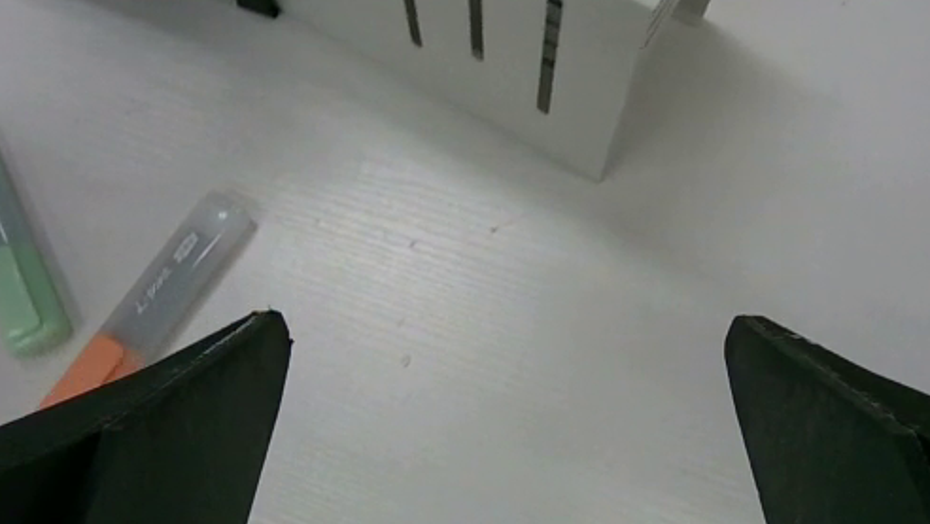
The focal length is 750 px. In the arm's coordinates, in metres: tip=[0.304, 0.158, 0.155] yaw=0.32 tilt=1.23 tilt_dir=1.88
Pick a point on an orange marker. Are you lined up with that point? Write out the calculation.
Orange marker: at (154, 309)
Going straight down, the gripper lands at: (498, 424)
Error right in the image ~ -0.140 m
Error up in the image ~ 0.043 m
Image right, in the arm's axes = (cos(yaw), sin(yaw)) = (cos(0.32), sin(0.32)) = (0.949, 0.315)
Image up, in the arm's axes = (-sin(yaw), cos(yaw)) = (-0.315, 0.949)
Move = error right * image right + error up * image up = -0.140 * (0.949, 0.315) + 0.043 * (-0.315, 0.949) = (-0.146, -0.003) m
Goal = tip + move = (0.304, 0.158) + (-0.146, -0.003) = (0.158, 0.155) m
Length of the move = sqrt((-0.146)**2 + (-0.003)**2) = 0.146 m
Lined up (within 0.02 m)? 0.146 >= 0.02, so no
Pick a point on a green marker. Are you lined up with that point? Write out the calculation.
Green marker: at (14, 280)
Going straight down, the gripper lands at: (498, 424)
Error right in the image ~ -0.195 m
Error up in the image ~ 0.053 m
Image right, in the arm's axes = (cos(yaw), sin(yaw)) = (cos(0.32), sin(0.32)) = (0.949, 0.315)
Image up, in the arm's axes = (-sin(yaw), cos(yaw)) = (-0.315, 0.949)
Move = error right * image right + error up * image up = -0.195 * (0.949, 0.315) + 0.053 * (-0.315, 0.949) = (-0.202, -0.011) m
Goal = tip + move = (0.304, 0.158) + (-0.202, -0.011) = (0.102, 0.147) m
Length of the move = sqrt((-0.202)**2 + (-0.011)**2) = 0.202 m
Lined up (within 0.02 m)? 0.202 >= 0.02, so no
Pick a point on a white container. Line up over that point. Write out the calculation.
White container: at (518, 10)
Going straight down, the gripper lands at: (498, 424)
Error right in the image ~ 0.007 m
Error up in the image ~ 0.125 m
Image right, in the arm's axes = (cos(yaw), sin(yaw)) = (cos(0.32), sin(0.32)) = (0.949, 0.315)
Image up, in the arm's axes = (-sin(yaw), cos(yaw)) = (-0.315, 0.949)
Move = error right * image right + error up * image up = 0.007 * (0.949, 0.315) + 0.125 * (-0.315, 0.949) = (-0.033, 0.121) m
Goal = tip + move = (0.304, 0.158) + (-0.033, 0.121) = (0.271, 0.279) m
Length of the move = sqrt((-0.033)**2 + 0.121**2) = 0.125 m
Lined up before moving (within 0.02 m)? 0.125 >= 0.02, so no
